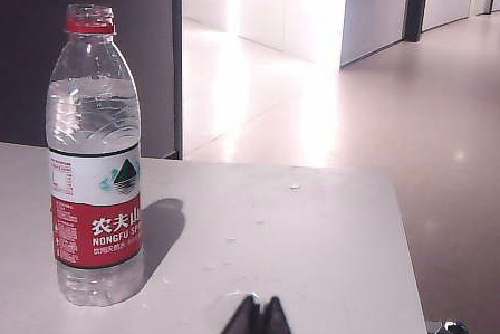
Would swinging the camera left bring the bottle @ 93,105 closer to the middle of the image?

yes

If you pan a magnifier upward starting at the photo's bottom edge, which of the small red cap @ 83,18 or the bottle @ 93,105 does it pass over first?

the bottle

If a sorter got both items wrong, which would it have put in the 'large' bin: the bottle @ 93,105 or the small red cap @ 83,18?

the small red cap

